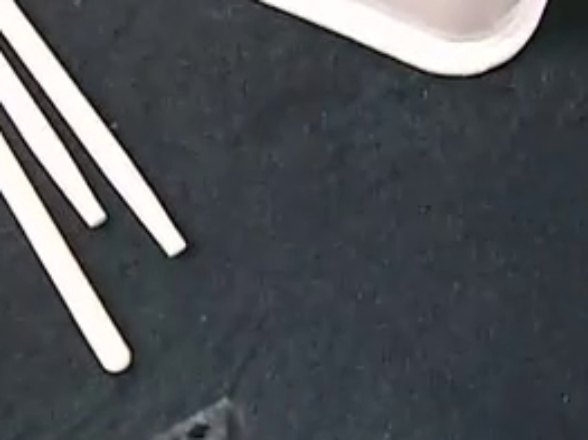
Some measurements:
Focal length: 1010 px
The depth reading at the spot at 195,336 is 7.8 inches.
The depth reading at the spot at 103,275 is 8.0 inches.
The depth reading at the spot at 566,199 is 8.0 inches.
